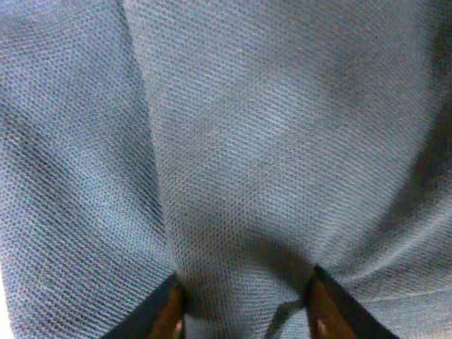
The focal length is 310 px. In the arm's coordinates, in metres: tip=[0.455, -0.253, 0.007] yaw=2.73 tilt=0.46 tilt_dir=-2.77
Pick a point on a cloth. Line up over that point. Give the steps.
Cloth: pixel (235, 141)
Where the gripper would land: (254, 280)
Gap right in the picture ~ -0.008 m
Gap up in the picture ~ 0.043 m
Picture right, in the arm's axes = (cos(yaw), sin(yaw)) = (cos(2.73), sin(2.73)) = (-0.916, 0.400)
Picture up, in the arm's axes = (-sin(yaw), cos(yaw)) = (-0.400, -0.916)
Move = gap right * picture right + gap up * picture up = -0.008 * (-0.916, 0.400) + 0.043 * (-0.400, -0.916) = (-0.010, -0.043) m
New position = tip + move = (0.455, -0.253) + (-0.010, -0.043) = (0.445, -0.296) m
Distance to move = sqrt((-0.010)**2 + (-0.043)**2) = 0.044 m
Lined up before the move (within 0.02 m)? 0.044 >= 0.02, so no
